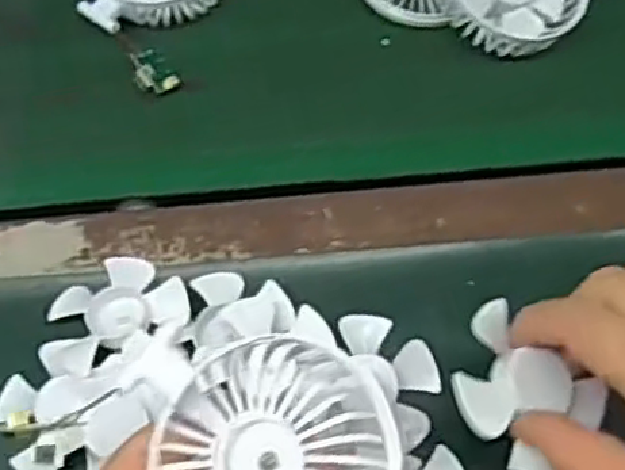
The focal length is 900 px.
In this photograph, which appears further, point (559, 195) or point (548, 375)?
point (559, 195)

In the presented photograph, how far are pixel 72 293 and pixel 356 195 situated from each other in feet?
0.541

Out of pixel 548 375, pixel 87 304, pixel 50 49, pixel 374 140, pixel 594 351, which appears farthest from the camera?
pixel 374 140

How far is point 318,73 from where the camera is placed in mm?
613

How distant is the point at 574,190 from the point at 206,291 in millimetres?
205

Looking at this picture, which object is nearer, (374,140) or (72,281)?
(72,281)

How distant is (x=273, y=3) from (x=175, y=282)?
0.224 metres

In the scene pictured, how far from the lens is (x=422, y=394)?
1.464 ft

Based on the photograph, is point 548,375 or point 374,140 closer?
point 548,375

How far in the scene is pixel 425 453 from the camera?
429mm

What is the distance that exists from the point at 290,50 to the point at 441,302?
0.225 meters

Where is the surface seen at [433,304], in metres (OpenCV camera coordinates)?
(0.062, 0.035, 0.467)

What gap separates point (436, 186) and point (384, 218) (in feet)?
0.112

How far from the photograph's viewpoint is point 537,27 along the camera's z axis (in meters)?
0.542

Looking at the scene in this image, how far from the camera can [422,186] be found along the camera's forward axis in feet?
1.658

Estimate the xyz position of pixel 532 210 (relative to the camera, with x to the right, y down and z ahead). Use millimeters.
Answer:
(119, -14, 490)

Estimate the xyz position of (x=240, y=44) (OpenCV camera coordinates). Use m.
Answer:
(-0.047, -0.125, 0.584)

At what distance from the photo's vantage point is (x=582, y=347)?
1.084 ft

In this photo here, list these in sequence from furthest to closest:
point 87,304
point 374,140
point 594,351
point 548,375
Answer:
point 374,140, point 87,304, point 548,375, point 594,351

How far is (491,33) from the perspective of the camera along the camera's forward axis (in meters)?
0.537

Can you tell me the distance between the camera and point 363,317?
46.8 centimetres

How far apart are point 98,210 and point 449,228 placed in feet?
0.656

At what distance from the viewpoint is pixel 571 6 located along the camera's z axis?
54.7 cm
